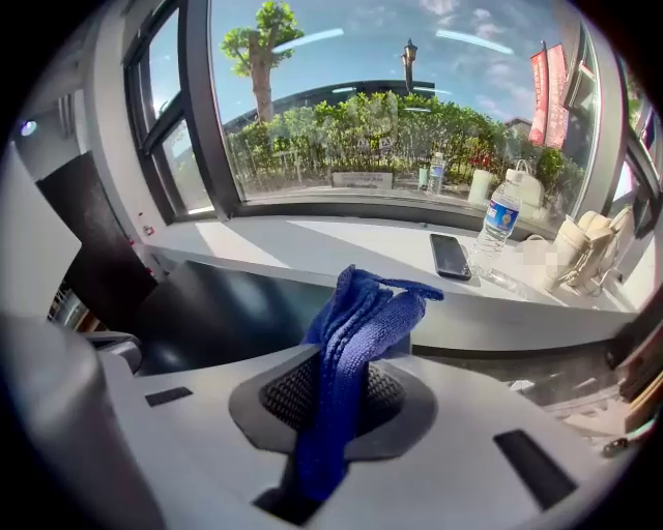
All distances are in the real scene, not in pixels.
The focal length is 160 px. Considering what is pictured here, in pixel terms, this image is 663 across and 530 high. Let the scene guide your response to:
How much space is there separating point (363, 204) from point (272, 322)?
0.479 meters

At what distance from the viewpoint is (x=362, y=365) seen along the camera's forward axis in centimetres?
7.4

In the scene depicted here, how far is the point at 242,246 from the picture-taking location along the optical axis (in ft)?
1.515

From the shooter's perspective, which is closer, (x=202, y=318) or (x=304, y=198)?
(x=202, y=318)

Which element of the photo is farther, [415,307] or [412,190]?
[412,190]

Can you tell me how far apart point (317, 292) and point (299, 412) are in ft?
0.387

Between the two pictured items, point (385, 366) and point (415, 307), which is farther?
point (415, 307)

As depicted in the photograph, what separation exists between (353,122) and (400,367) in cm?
64.1

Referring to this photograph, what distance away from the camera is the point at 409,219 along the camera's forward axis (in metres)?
0.489

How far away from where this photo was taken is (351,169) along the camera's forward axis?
1.718ft

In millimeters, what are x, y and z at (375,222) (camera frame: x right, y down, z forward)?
(127, -154, 500)

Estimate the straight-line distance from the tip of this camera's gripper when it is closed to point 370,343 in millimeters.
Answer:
42

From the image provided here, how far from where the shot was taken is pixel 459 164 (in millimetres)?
401

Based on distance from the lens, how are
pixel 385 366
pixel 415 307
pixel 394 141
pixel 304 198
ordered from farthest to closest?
pixel 304 198
pixel 394 141
pixel 415 307
pixel 385 366

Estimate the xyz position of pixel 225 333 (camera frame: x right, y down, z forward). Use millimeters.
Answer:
(-120, 70, 140)

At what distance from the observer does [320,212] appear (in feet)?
1.865

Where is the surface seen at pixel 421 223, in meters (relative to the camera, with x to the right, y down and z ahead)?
(0.280, -0.152, 0.477)

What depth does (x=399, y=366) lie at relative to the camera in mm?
69

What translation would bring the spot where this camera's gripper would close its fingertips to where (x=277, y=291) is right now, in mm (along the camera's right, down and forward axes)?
(-65, -26, 73)

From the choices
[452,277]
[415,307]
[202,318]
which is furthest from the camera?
[452,277]

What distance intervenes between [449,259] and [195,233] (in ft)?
3.435

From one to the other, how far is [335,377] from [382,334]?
1.44 inches

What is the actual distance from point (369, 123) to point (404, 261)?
46.9 centimetres

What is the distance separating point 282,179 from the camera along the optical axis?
61.2cm

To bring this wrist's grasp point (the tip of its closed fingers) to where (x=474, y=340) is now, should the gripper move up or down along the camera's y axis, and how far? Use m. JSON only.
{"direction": "down", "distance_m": 0.160}

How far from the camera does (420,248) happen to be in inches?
14.83

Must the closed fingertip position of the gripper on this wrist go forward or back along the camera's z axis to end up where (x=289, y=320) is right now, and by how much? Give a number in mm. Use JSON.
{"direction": "forward", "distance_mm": 44}
